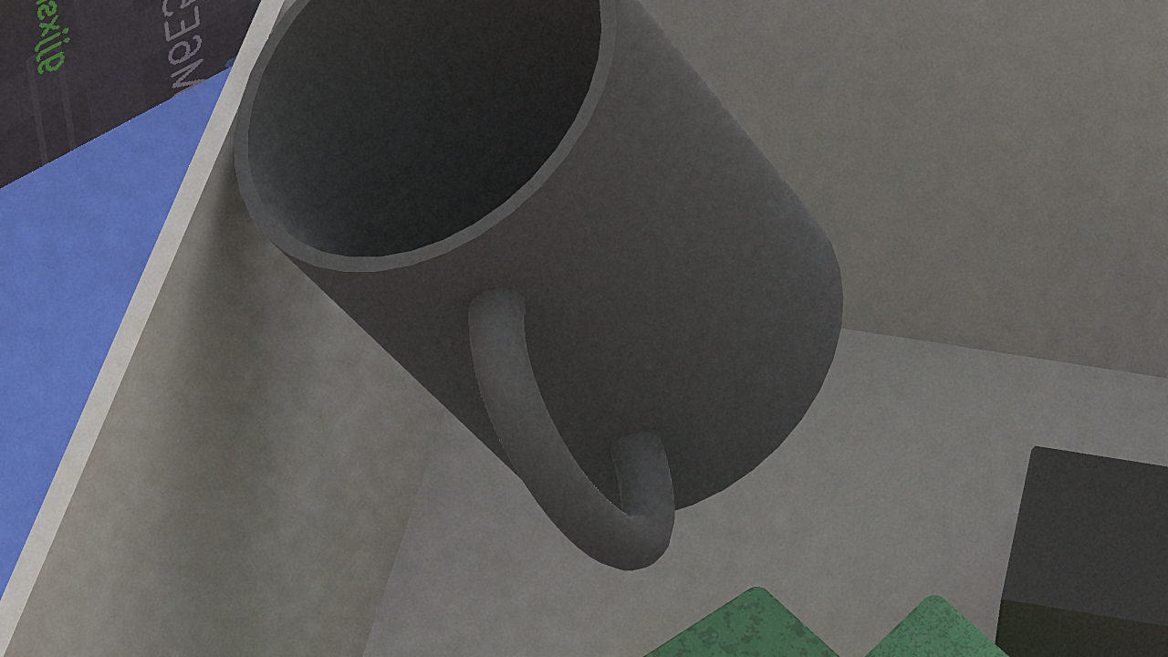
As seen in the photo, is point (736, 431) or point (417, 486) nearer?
point (736, 431)

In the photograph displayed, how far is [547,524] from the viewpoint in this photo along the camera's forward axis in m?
0.877

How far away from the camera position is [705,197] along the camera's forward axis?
652mm

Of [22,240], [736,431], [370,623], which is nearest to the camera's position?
[736,431]

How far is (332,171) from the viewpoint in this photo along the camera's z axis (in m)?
0.682

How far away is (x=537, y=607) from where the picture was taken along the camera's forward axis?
2.818 feet

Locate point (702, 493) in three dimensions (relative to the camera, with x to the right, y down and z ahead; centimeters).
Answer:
(2.3, 3.2, 69.2)

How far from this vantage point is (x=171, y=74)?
3.795 ft

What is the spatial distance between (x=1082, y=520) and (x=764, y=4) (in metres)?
0.147

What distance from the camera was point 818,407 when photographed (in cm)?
90.4

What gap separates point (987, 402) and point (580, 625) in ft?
0.412

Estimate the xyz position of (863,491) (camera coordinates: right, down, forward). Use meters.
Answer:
(0.069, 0.040, 0.884)

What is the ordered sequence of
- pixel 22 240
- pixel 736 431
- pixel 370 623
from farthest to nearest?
pixel 22 240 > pixel 370 623 > pixel 736 431

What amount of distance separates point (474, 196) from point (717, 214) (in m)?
0.077

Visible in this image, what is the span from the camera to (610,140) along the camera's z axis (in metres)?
0.625

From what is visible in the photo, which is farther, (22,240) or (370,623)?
(22,240)

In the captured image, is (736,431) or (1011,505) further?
(1011,505)

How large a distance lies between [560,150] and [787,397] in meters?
0.091

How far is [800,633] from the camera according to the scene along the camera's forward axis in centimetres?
80.9

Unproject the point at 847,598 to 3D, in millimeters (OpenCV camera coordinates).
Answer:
(63, 65, 860)

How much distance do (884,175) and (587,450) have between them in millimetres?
227

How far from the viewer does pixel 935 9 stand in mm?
841

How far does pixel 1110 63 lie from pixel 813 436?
0.125m
